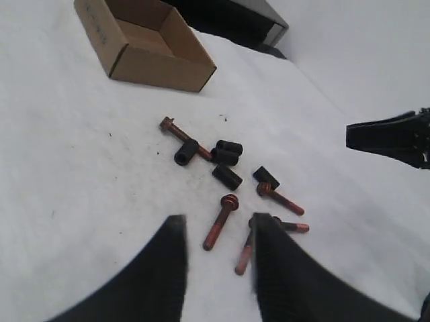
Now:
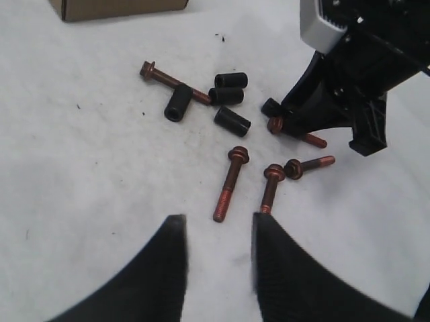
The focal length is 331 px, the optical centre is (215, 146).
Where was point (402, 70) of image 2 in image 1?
moved
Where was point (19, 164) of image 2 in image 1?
[57, 162]
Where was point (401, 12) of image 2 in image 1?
moved
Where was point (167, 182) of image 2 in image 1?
[169, 207]
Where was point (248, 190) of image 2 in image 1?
[234, 232]
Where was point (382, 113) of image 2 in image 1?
moved
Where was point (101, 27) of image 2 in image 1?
[135, 89]
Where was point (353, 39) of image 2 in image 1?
moved
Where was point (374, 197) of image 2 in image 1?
[343, 269]
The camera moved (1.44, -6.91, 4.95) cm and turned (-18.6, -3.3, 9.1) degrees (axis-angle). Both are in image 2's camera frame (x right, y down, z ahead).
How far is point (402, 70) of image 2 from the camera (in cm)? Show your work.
Same point in image 1: it moved, so can't triangulate
Estimated depth ≈ 23.0 cm
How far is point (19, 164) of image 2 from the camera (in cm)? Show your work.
Same point in image 1: (57, 162)
Lens distortion: small
Corrected for the turn = (57, 162) rotated by (18.6, 3.3, -9.1) degrees = (72, 78)
Shift in y = 78 - 164 = -86 px
Pixels from centre = 78 - 146 = -68 px
Depth = (focal length * move down - pixels from centre * move ahead) / shift = (331 * (-6.91) - (-68) * 4.95) / (-86) = (-2287.21 - (-336.6)) / (-86) = -1950.61 / (-86) = 22.7 cm
